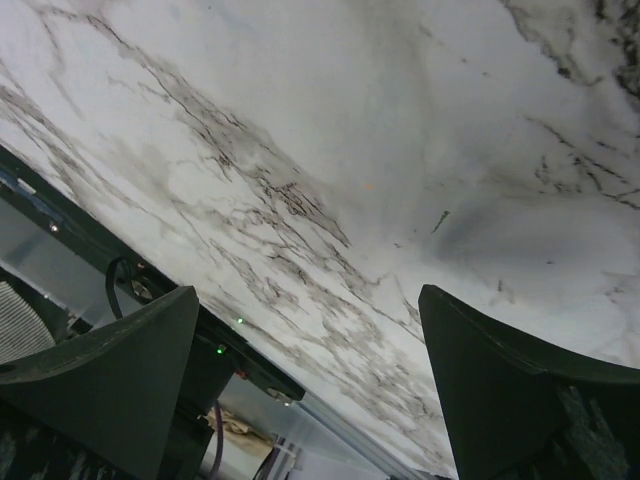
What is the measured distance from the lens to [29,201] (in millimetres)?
344

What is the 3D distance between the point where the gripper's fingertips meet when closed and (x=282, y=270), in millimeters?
78

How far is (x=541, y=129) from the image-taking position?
0.332ft

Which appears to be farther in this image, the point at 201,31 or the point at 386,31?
the point at 201,31

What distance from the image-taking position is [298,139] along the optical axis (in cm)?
14.4

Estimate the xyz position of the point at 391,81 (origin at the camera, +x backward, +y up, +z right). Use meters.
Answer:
(-0.110, 0.045, 0.019)

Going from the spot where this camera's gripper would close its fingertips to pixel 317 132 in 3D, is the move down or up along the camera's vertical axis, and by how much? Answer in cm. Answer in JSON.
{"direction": "up", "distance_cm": 5.8}

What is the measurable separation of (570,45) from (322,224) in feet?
0.364

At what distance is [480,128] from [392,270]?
82 mm

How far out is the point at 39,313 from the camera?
2.446ft

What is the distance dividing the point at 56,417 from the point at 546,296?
0.151 meters

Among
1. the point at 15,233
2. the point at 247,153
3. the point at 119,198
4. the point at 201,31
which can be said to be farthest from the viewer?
the point at 15,233

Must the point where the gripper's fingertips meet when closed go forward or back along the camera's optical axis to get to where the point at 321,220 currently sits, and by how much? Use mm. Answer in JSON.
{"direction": "forward", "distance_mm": 24}

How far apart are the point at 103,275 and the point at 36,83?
0.865ft

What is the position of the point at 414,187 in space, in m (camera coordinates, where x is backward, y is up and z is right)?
(-0.135, 0.019, 0.032)

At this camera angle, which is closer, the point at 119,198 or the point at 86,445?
the point at 86,445

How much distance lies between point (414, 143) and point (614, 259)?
0.071 m

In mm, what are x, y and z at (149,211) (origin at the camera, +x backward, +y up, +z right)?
(-250, 20, -111)

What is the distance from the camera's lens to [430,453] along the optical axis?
354 millimetres

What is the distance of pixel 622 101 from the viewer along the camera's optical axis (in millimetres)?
88

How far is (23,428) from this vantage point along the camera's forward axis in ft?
0.209

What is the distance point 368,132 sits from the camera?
0.416 feet

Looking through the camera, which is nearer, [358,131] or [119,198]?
[358,131]

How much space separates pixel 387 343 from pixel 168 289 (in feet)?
0.686

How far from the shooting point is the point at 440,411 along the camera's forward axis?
27.2cm

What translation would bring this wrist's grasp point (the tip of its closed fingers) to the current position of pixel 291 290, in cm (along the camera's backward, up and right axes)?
(-8.9, -1.0, -1.3)

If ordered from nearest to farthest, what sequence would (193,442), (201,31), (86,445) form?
(86,445) < (201,31) < (193,442)
